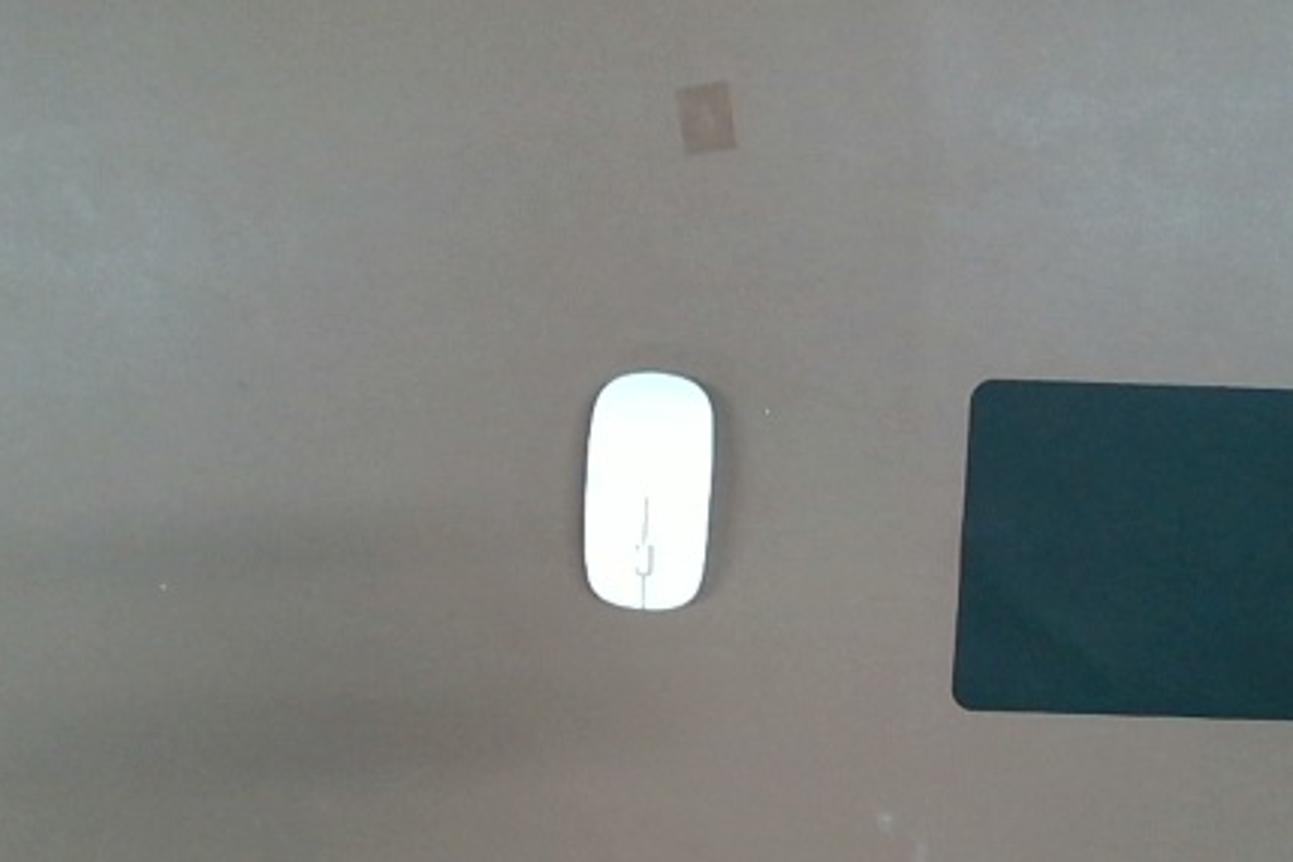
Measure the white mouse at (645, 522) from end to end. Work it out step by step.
Real span ≈ 11.0 cm
Edge pixels: (639, 606), (657, 375)
Span in the image = sqrt((657 - 639)^2 + (606 - 375)^2) = 232 px
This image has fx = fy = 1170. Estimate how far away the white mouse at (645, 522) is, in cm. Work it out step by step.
Depth = focal length * real span / span in the image = 1170 * 11.0 / 232 = 55.5 cm
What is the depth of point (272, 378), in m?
0.553
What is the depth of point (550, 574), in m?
0.568
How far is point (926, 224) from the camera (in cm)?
53.6
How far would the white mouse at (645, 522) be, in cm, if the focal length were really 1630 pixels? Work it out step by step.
Depth = focal length * real span / span in the image = 1630 * 11.0 / 232 = 77.3 cm
